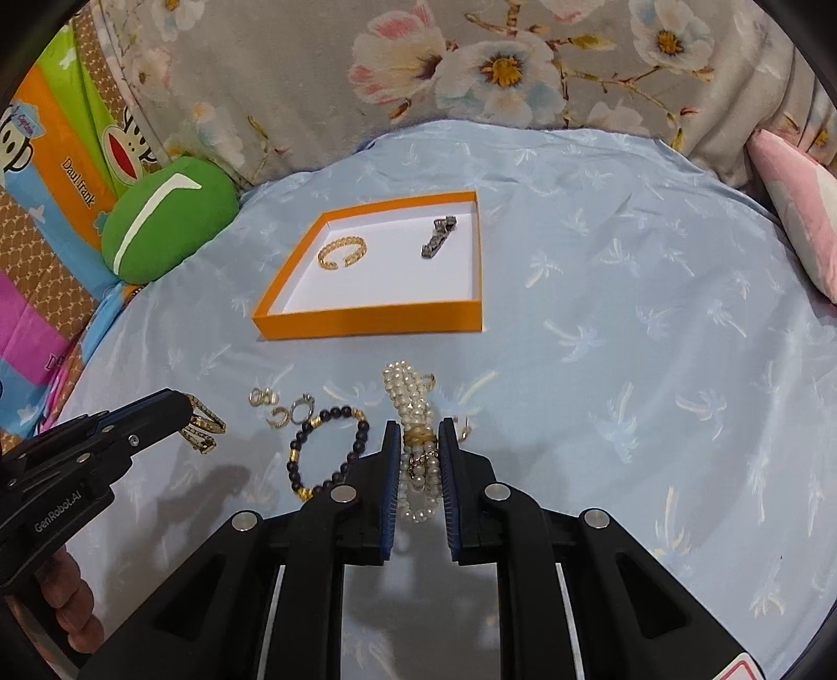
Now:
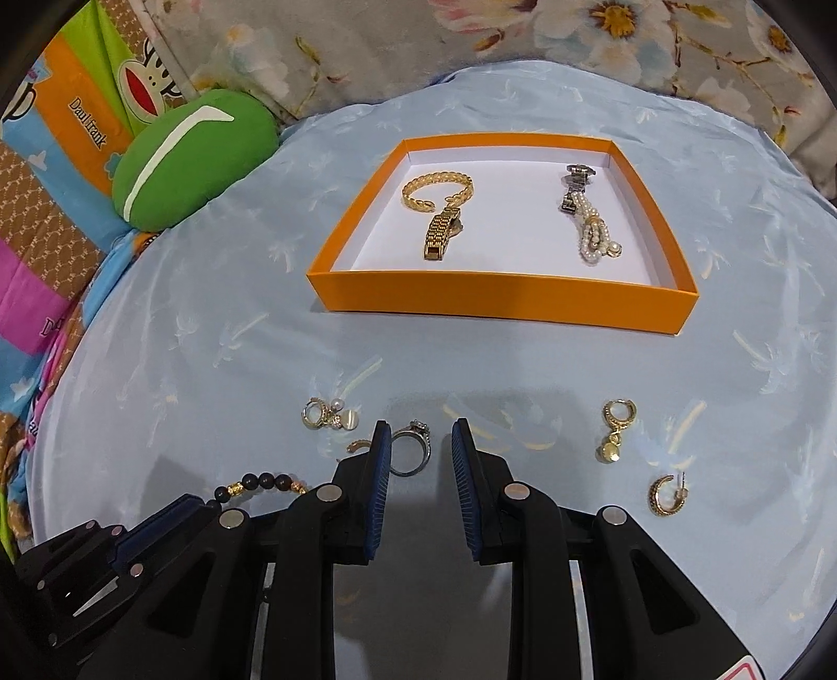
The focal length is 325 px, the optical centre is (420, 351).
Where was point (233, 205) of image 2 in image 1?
[204, 264]
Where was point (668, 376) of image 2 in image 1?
[468, 357]
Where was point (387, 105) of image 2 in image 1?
[322, 173]
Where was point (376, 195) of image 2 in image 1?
[300, 259]
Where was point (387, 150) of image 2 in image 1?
[316, 218]
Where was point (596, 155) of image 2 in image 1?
[464, 204]
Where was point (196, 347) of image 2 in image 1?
[184, 369]
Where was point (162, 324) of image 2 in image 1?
[157, 356]
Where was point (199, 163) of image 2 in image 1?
[174, 226]
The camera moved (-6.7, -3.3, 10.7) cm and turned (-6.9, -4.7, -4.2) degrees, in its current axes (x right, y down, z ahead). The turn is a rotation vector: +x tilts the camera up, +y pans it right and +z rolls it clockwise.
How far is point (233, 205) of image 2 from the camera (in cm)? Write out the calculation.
Same point in image 1: (204, 264)
Lens distortion: too large to triangulate
Depth ~ 36.6 cm
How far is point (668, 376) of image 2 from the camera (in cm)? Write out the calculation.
Same point in image 1: (468, 357)
Lens distortion: too large to triangulate
Depth ~ 12.6 cm
